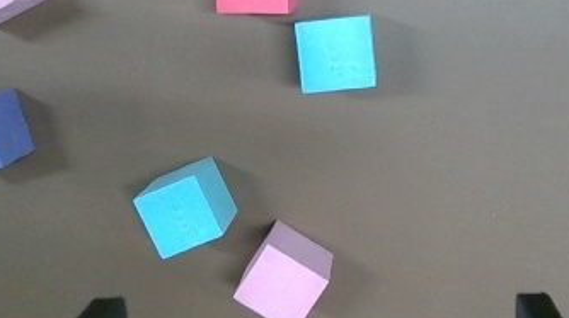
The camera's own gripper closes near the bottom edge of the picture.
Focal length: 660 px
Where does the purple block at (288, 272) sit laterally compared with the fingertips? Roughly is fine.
left 2in

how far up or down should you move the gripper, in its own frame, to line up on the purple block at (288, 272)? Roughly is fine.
down 7in

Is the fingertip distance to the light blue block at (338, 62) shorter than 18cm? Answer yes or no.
no

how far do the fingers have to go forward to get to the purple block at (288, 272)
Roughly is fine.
about 15in

